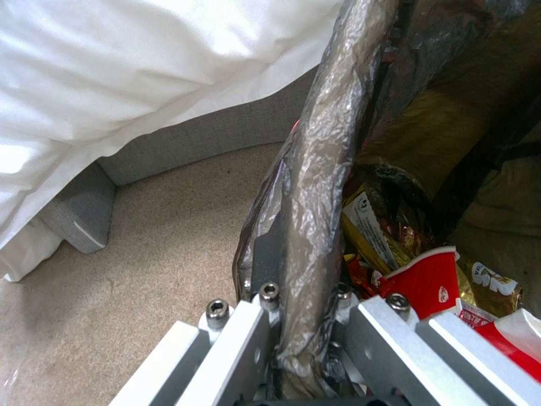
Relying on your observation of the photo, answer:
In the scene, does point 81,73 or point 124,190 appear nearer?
point 81,73

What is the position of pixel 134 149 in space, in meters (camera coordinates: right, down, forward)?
(-0.313, -0.097, 0.639)

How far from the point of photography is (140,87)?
1.197 ft

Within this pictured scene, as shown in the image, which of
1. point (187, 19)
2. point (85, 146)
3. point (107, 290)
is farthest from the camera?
point (107, 290)

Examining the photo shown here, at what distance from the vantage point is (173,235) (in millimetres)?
590

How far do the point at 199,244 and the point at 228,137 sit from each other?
0.656ft

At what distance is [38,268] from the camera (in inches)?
25.32

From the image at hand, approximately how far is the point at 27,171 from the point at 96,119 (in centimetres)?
12.9

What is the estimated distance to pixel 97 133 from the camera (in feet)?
1.342

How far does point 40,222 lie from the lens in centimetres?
56.1

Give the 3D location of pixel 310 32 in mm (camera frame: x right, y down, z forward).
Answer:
(51, -161, 340)

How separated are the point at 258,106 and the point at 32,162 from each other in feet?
1.303

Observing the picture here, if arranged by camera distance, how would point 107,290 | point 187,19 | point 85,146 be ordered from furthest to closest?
point 107,290 → point 85,146 → point 187,19

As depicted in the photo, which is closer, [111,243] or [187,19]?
[187,19]

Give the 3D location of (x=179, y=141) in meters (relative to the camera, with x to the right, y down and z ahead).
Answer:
(-0.208, -0.111, 0.636)

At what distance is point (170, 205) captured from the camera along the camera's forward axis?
630 millimetres

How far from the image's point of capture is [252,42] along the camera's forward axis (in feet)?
1.077

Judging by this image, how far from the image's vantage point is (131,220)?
63.9 centimetres

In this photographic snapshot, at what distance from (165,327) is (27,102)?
330mm

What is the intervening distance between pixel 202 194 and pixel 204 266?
0.140 metres

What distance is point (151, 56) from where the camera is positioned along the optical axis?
1.099ft

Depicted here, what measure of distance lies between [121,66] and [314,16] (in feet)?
0.793

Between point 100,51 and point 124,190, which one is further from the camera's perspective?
point 124,190
